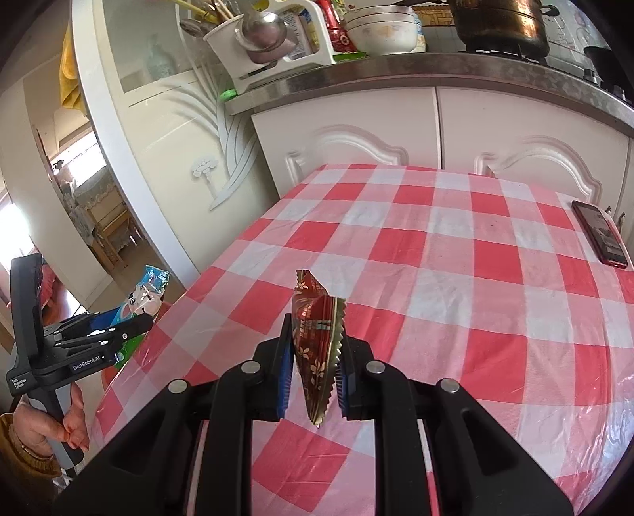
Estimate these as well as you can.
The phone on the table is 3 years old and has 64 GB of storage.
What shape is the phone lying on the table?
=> rectangular
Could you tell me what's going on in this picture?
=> A gripper holds a shiny brown and red packet over a table with a red and white checked cloth in a kitchen, while a hand to the left holds another gripper with a blue packet.
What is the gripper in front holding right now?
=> a shiny brown and red packet
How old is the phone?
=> 3 years
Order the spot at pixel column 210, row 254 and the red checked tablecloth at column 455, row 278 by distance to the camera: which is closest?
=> That's the red checked tablecloth at column 455, row 278.
